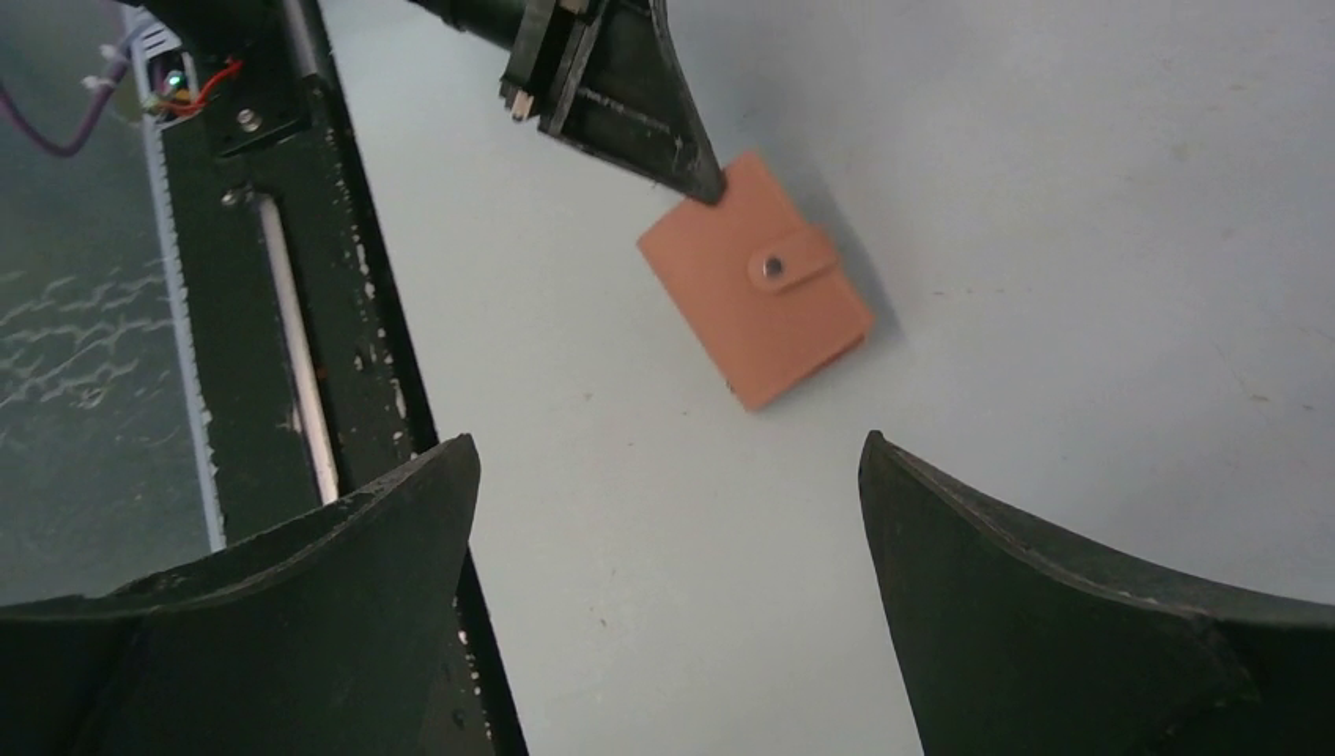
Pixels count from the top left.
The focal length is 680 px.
- Jaw opening for the card holder located at (743, 260) in inches? Format: JSON
- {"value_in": 3.0}
- What's the range from the camera to the card holder located at (743, 260) in inches? Format: JSON
- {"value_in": 12.8}
